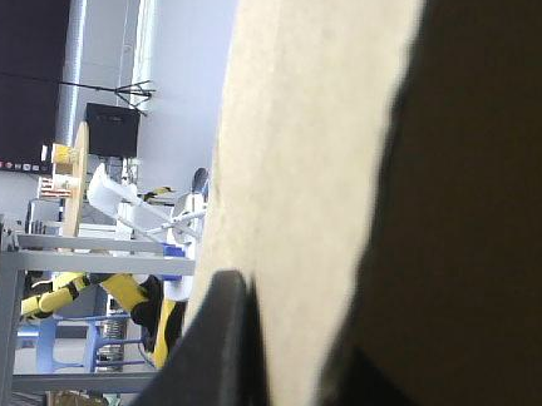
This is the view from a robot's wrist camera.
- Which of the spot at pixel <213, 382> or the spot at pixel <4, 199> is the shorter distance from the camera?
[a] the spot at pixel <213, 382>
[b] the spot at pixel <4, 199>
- [a]
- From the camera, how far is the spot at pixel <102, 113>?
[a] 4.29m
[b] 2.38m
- [a]
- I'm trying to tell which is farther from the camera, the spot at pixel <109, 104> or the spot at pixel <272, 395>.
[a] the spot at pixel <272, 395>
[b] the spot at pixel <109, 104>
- [b]
